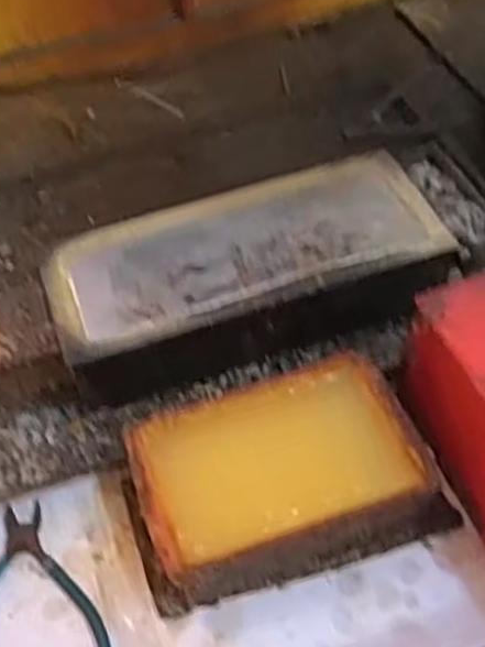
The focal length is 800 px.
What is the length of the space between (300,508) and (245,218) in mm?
278

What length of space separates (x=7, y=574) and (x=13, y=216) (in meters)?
0.405

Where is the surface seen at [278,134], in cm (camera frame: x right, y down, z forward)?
(4.2, -21.8, 92.7)

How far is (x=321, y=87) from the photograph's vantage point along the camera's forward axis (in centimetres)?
99.5

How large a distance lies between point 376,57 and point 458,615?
74.4 centimetres

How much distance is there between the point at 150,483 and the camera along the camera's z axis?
573 millimetres

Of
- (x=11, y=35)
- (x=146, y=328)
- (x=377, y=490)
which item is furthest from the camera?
(x=11, y=35)

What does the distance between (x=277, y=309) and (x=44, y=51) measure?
1.924ft

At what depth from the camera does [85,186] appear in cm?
88.6

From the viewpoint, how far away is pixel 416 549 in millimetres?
595

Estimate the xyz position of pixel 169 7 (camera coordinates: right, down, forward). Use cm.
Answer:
(-9.6, -41.7, 105.6)

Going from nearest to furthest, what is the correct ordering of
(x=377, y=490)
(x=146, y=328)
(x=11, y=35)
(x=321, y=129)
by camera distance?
(x=377, y=490), (x=146, y=328), (x=321, y=129), (x=11, y=35)

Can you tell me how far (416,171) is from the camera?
2.451 feet

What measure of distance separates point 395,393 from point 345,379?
4.4 centimetres

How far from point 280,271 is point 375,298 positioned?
103 millimetres

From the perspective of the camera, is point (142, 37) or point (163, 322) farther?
point (142, 37)

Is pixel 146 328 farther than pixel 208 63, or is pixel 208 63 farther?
pixel 208 63

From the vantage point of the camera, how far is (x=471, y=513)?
60.1 centimetres

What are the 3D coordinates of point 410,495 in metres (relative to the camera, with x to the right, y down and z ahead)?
(0.117, 0.119, 0.558)

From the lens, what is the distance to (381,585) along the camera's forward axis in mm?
575

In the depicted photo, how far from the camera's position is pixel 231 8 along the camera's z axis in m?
1.081

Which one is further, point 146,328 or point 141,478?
point 146,328

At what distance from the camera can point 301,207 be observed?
729 millimetres
